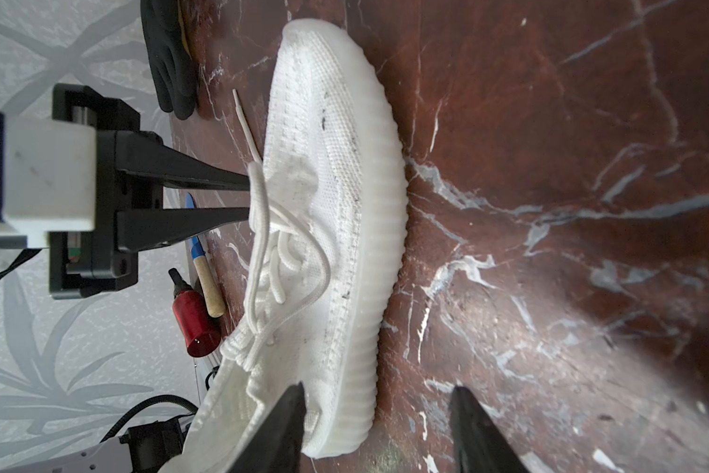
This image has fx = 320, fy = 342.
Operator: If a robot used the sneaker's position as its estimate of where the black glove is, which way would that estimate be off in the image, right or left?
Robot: right
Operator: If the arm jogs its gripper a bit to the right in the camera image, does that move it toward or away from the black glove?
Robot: away from
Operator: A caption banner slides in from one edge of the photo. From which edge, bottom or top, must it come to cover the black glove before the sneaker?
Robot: top
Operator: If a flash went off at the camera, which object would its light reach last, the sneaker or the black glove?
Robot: the black glove
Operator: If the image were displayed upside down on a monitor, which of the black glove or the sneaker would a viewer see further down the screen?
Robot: the black glove
